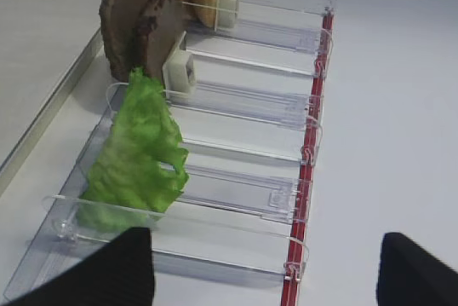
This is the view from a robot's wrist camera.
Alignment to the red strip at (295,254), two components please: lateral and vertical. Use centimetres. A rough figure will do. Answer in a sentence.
In the wrist camera view, aligning the jaws with the red strip at (295,254) takes a move of 2 cm to the right and 11 cm down.
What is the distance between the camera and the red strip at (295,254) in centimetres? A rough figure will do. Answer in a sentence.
In camera coordinates, the red strip at (295,254) has a depth of 31 cm.
